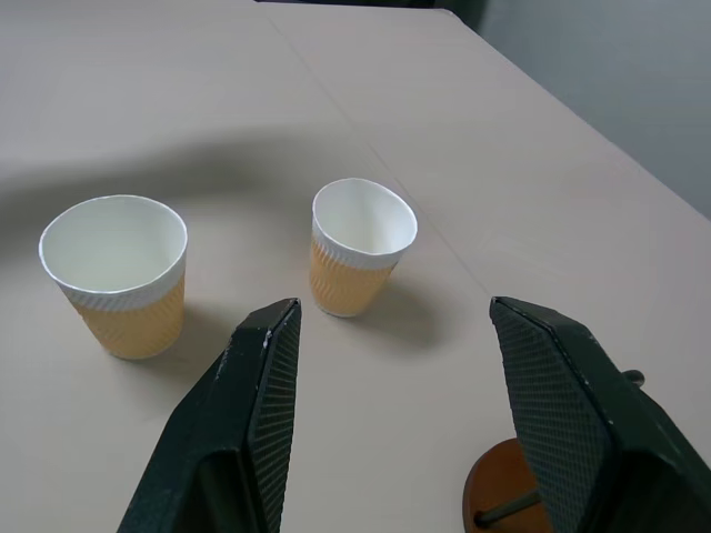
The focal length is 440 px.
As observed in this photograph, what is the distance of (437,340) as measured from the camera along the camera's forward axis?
0.347 m

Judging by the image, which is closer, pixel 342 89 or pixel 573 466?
pixel 573 466

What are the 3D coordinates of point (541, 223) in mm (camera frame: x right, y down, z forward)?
(209, -48, 473)

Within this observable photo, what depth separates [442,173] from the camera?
19.31 inches

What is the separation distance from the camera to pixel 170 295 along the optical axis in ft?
0.843

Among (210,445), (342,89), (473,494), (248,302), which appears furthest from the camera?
(342,89)

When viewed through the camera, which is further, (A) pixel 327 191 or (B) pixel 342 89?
(B) pixel 342 89

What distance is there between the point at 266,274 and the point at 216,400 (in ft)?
0.951

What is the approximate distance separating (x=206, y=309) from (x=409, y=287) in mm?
165

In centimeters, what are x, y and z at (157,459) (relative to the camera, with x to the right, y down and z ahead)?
(-2.7, 2.7, 6.1)

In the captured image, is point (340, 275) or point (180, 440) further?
point (340, 275)

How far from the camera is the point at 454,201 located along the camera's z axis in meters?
0.463

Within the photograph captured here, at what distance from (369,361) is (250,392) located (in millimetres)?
264

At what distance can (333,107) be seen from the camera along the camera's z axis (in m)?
0.530

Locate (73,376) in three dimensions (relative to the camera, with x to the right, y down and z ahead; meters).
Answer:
(-0.171, 0.068, 0.272)

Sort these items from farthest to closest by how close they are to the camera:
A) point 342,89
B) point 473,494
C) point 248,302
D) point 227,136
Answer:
point 342,89 → point 227,136 → point 248,302 → point 473,494

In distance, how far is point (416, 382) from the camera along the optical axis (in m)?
0.320

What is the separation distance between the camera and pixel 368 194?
1.060 ft

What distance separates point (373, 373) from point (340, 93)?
37.9 centimetres

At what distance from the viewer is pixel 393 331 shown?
1.130ft

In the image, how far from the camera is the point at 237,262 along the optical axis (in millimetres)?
352

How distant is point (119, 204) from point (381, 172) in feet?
0.900

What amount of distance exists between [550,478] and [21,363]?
0.306 meters
